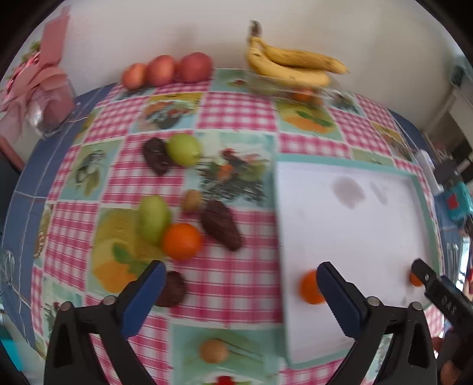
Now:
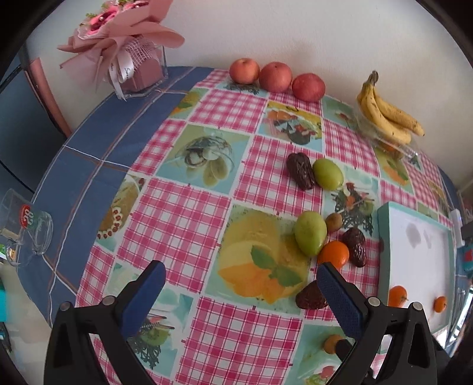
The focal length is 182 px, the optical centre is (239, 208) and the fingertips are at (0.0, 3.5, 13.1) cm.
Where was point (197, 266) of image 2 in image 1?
[80, 269]
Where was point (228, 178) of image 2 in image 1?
[100, 185]
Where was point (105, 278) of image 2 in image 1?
[40, 289]
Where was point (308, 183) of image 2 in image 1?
[158, 166]
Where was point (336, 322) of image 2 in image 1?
[216, 323]
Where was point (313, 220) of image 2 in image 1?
[145, 206]
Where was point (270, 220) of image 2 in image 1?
[128, 215]
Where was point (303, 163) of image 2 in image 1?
[151, 148]
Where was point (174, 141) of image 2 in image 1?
[72, 165]
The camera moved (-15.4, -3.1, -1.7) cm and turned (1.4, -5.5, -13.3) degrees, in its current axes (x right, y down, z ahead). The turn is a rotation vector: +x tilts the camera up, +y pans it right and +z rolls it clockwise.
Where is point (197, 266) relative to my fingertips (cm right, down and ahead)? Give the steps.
Match in image 1: (80, 269)
Lens distortion: too large to triangulate
Estimated depth ≈ 19.2 cm
Right of the camera ≈ -4.8 cm
Down from the camera ≈ 6.6 cm
Offset = (right, down, depth) - fingertips = (-4.8, 6.6, 19.2) - (0.0, 3.5, 13.1) = (-4.8, 3.1, 6.1) cm
If I closed now, would that point be between the fingertips? no
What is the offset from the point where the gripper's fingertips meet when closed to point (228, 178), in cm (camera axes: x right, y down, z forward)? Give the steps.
Match in image 1: (100, 185)
Lens distortion: too large to triangulate
Estimated depth ≈ 24.1 cm
Right of the camera = (x - centre x) · depth / focal length = (228 - 239) · 24.1 / 182 = -1.5 cm
Down from the camera = (y - centre y) · depth / focal length = (178 - 208) · 24.1 / 182 = -4.0 cm
Offset = (right, down, depth) - fingertips = (-1.5, -4.0, 24.1) - (0.0, 3.5, 13.1) = (-1.5, -7.5, 11.0) cm
If I closed now, would that point be between the fingertips? no
